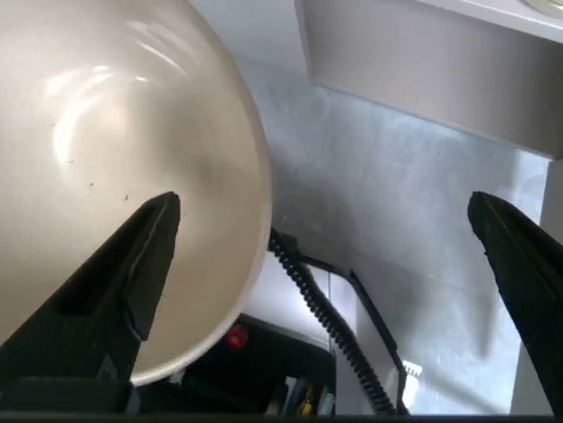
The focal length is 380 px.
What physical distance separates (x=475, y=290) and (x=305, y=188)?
35.8 cm

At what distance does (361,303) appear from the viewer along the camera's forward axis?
47.8cm

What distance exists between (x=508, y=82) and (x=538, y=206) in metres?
0.240

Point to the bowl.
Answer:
(77, 153)

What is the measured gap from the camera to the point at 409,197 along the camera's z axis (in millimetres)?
695

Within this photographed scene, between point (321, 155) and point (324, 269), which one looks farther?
point (321, 155)

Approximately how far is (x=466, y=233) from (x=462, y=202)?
0.181 ft

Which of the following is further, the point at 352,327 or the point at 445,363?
the point at 445,363

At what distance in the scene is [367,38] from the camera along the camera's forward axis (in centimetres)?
58.6

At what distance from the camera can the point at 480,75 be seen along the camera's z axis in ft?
1.852

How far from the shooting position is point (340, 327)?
465 millimetres

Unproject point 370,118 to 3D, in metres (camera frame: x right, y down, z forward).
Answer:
(0.163, -0.172, 0.705)

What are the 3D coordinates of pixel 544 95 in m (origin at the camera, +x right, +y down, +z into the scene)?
(0.389, -0.171, 0.550)

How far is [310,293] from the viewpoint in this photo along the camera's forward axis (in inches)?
18.38

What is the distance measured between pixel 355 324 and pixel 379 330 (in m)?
0.033

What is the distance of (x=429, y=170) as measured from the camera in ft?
2.267

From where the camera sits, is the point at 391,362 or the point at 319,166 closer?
the point at 391,362

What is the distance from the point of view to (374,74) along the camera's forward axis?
23.08 inches
